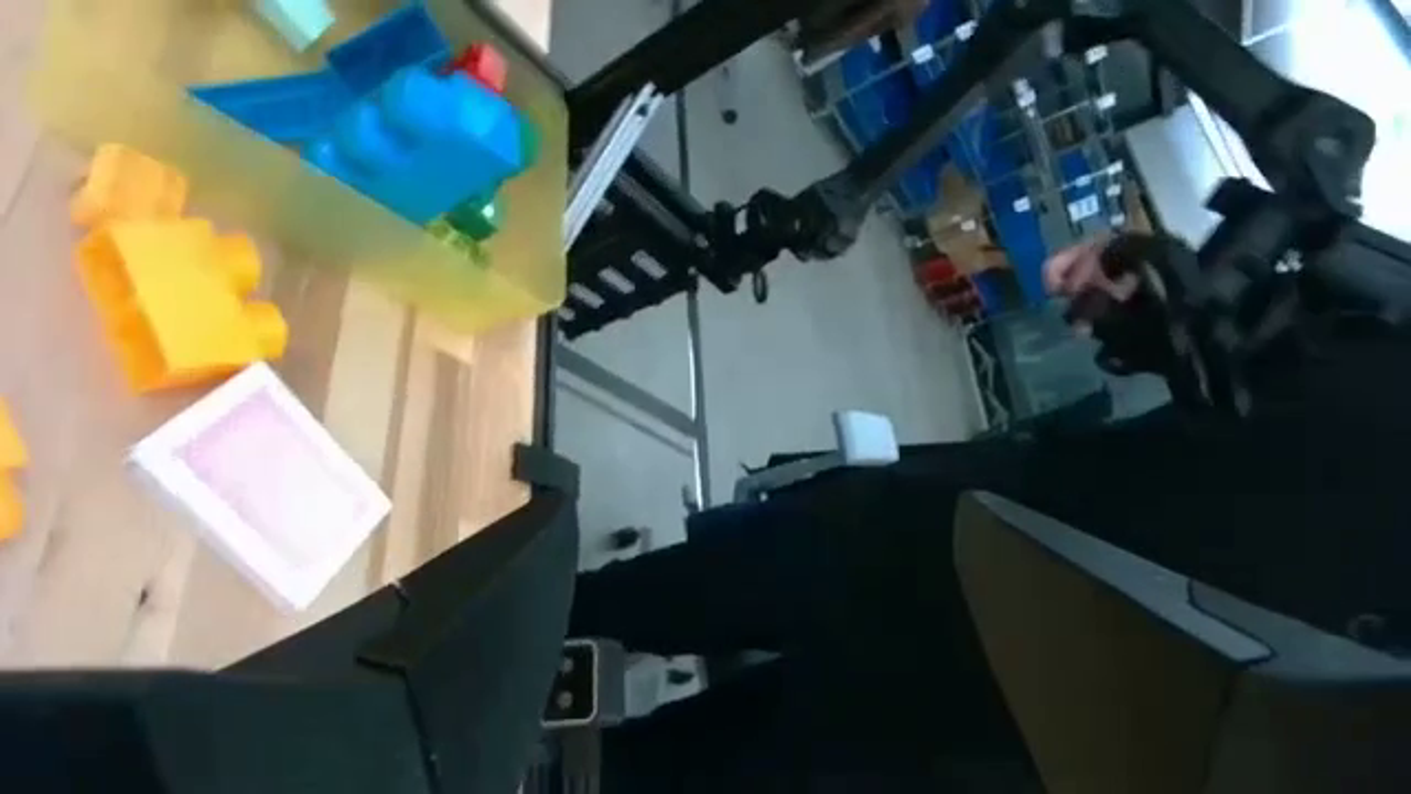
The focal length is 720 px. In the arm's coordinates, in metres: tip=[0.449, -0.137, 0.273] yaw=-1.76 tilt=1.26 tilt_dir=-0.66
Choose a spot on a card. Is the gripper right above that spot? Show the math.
Card: at (243, 459)
Going straight down, the gripper lands at: (56, 759)
Gap right in the picture ≈ 0.004 m
Gap up in the picture ≈ 0.114 m
Picture right, in the arm's axes = (cos(yaw), sin(yaw)) = (cos(-1.76), sin(-1.76)) = (-0.188, -0.982)
Picture up, in the arm's axes = (-sin(yaw), cos(yaw)) = (0.982, -0.188)
Move = gap right * picture right + gap up * picture up = 0.004 * (-0.188, -0.982) + 0.114 * (0.982, -0.188) = (0.111, -0.025) m
Goal = tip + move = (0.449, -0.137) + (0.111, -0.025) = (0.560, -0.162) m
Length of the move = sqrt(0.111^2 + (-0.025)^2) = 0.114 m
Lined up (within 0.02 m)? 0.114 >= 0.02, so no
